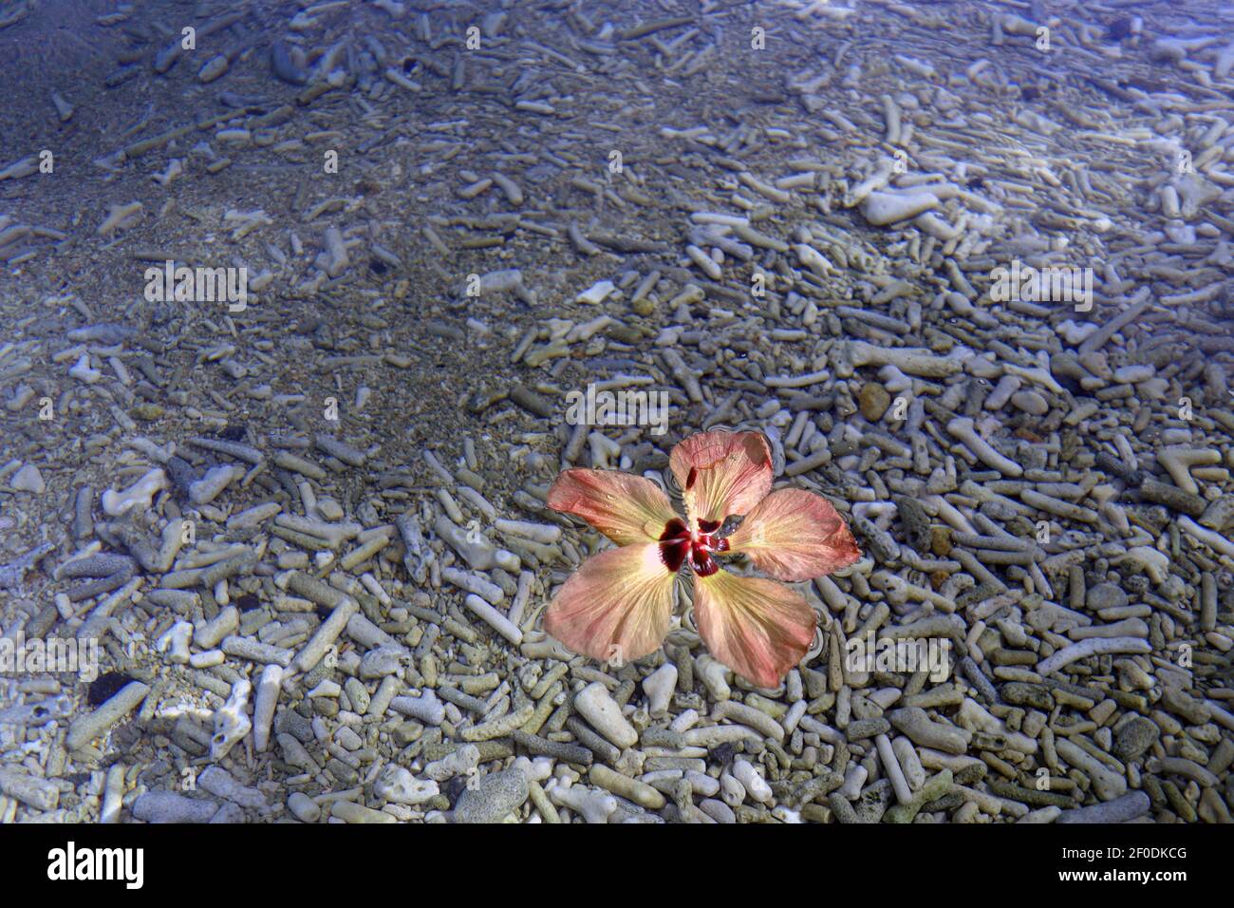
Input: How wide do my fingers need to spread to hold the pink petal located at 794,537? A rough figure will do.
Output: approximately 3 cm
Input: What width must the gripper clear to close on the floating flower located at 695,540? A rough figure will do.
Output: approximately 9 cm
Input: Grasp planning: width of the white stone located at 231,720? A rough figure will do.
Output: approximately 1 cm
Input: What distance is the pink petal located at 794,537 from the camera at? A rough figure will do.
Output: approximately 38 cm
